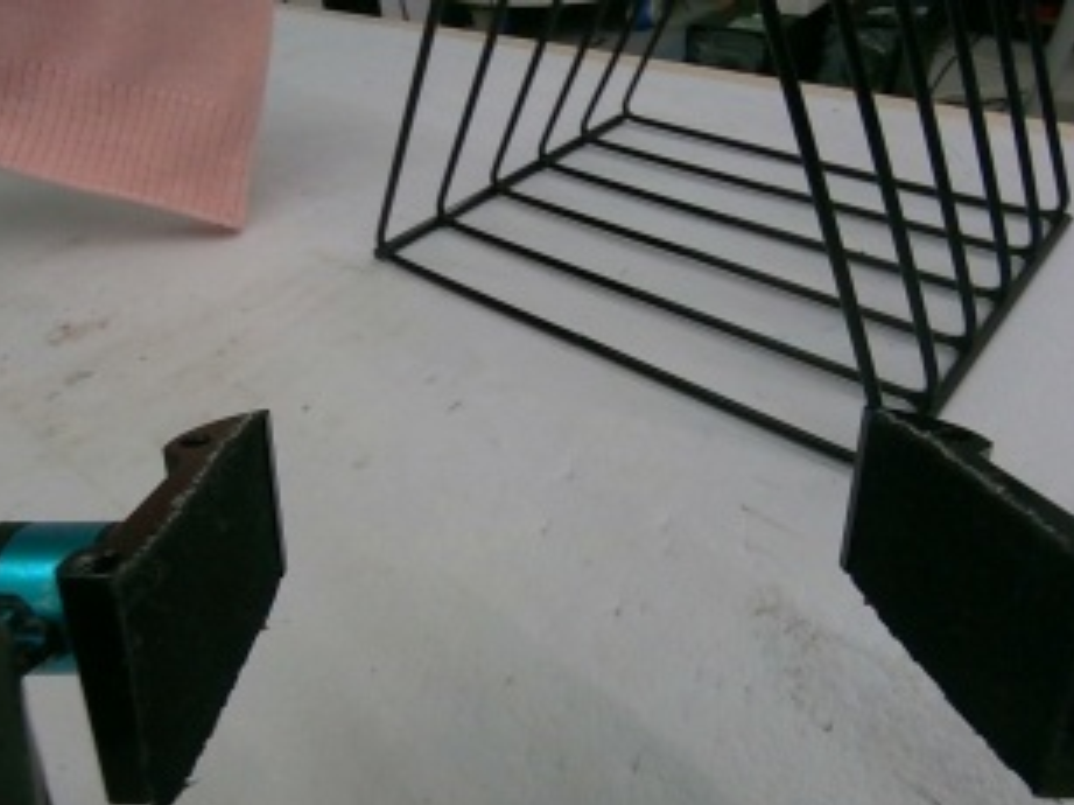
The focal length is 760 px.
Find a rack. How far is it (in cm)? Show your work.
Position in the image: (788, 260)
Edge pixels: (379, 231), (1061, 231)
Apparent span = 1061 - 379 = 682 px
Actual span ~ 24.4 cm
Depth = focal length * actual span / apparent span = 760 * 24.4 / 682 = 27.2 cm
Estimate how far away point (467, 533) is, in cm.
18.4
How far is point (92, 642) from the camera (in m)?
0.065
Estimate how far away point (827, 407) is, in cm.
20.6
